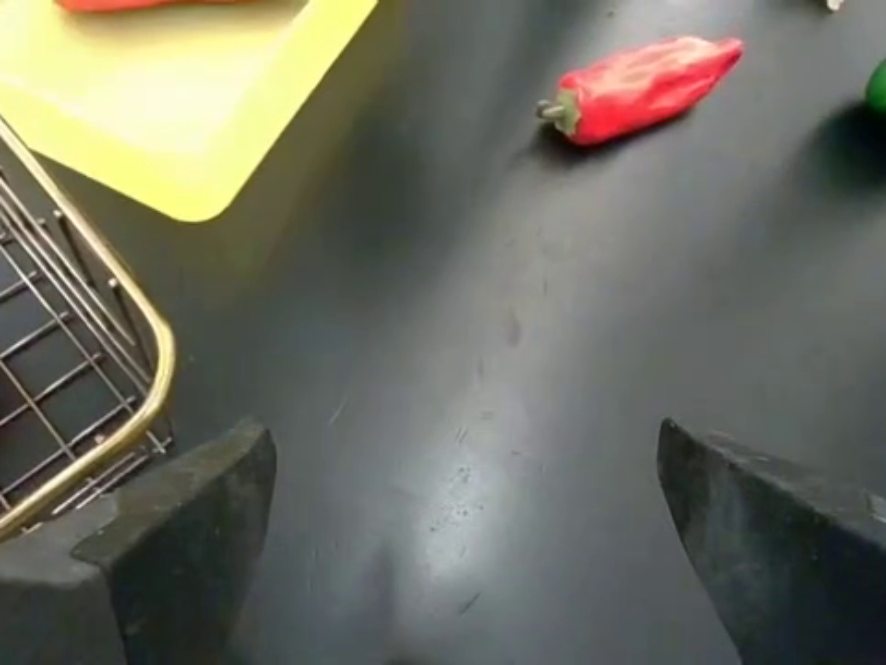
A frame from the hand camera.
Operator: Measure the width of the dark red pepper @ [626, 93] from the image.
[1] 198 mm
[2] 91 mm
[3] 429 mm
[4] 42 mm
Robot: [4]
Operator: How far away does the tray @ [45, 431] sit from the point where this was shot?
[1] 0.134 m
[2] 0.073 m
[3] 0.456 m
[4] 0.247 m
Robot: [4]
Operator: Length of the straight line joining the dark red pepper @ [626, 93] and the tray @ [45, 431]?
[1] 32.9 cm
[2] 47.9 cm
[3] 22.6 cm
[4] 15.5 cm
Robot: [1]
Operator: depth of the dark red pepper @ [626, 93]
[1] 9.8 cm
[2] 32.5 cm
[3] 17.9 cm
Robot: [2]
